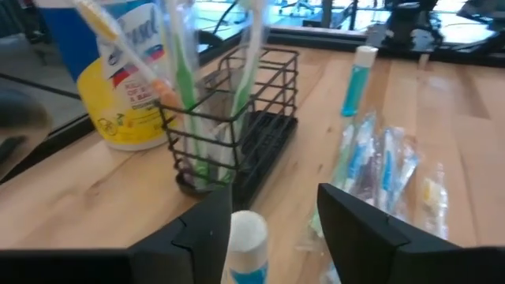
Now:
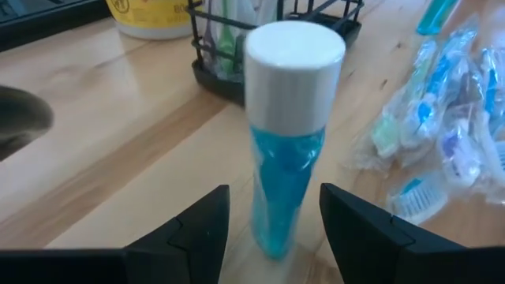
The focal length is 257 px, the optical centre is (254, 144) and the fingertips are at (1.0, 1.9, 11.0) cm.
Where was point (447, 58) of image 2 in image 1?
[358, 146]
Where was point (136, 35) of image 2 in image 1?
[124, 149]
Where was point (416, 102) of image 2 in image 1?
[341, 186]
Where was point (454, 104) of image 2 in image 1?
[363, 186]
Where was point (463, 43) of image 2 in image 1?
[370, 128]
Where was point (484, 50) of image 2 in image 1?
[386, 130]
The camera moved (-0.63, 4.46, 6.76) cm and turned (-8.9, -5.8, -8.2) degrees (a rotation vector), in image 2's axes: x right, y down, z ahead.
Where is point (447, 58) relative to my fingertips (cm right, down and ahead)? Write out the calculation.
In image 1: (358, 146)
Lens distortion: small
Without the rotation = (358, 146) rotated by (8.9, 5.8, 8.2) degrees = (392, 123)
Parallax in y = 123 − 58 = 65 px
Pixels from centre = 123 − 144 = -21 px
Depth = (focal length × move down − pixels from centre × move ahead) ÷ parallax = (257 × 4.46 − (-21) × 6.76) ÷ 65 = (1146.22 − (-141.96)) ÷ 65 = 1288.18 ÷ 65 = 19.8 cm
Right of the camera ≈ 15.1 cm
Down from the camera ≈ -6.7 cm
From the fingertips = (right, down, depth) − fingertips = (15.1, -6.7, 19.8) − (1.0, 1.9, 11.0) = (14.1, -8.6, 8.8) cm
Between the fingers? no
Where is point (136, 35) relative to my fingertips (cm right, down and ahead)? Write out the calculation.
In image 1: (124, 149)
Lens distortion: small
Without the rotation = (124, 149) rotated by (8.9, 5.8, 8.2) degrees = (157, 93)
Parallax in y = 93 − 35 = 58 px
Pixels from centre = 93 − 144 = -51 px
Depth = (focal length × move down − pixels from centre × move ahead) ÷ parallax = (257 × 4.46 − (-51) × 6.76) ÷ 58 = (1146.22 − (-344.76)) ÷ 58 = 1490.98 ÷ 58 = 25.7 cm
Right of the camera ≈ -11.9 cm
Down from the camera ≈ -11.0 cm
From the fingertips = (right, down, depth) − fingertips = (-11.9, -11.0, 25.7) − (1.0, 1.9, 11.0) = (-12.9, -12.9, 14.7) cm
Between the fingers? no
